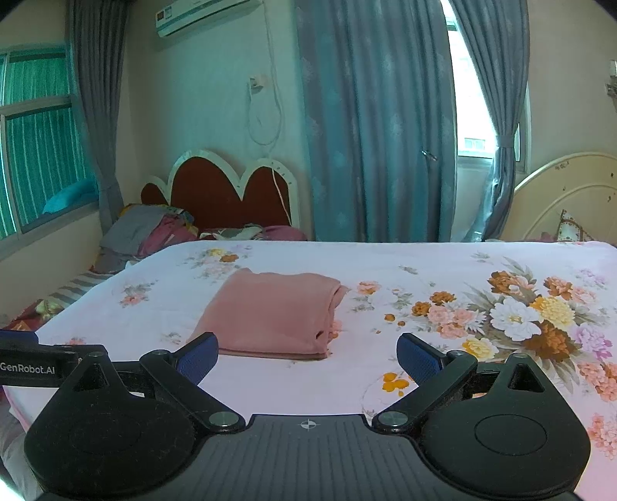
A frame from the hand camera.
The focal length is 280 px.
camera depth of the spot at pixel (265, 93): 63in
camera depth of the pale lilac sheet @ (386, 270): 27in
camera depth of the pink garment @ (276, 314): 20in
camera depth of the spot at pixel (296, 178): 69in
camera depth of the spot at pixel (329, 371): 16in
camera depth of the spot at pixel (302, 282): 24in
